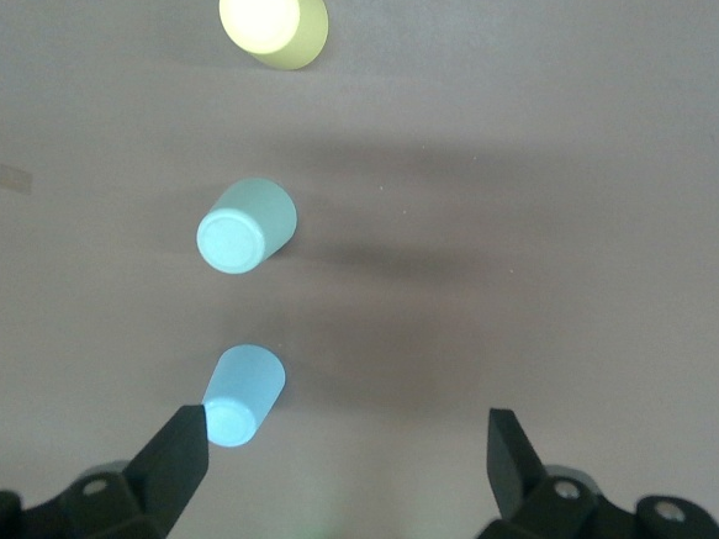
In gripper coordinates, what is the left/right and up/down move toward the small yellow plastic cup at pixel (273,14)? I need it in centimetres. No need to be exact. left by 6, up by 20
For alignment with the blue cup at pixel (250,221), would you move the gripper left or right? left
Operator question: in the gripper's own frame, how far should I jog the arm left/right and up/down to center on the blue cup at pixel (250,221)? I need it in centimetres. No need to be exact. left by 9, up by 5
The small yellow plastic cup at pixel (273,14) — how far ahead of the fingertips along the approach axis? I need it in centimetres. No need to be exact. 19
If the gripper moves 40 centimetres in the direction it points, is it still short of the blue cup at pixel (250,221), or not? Nope.
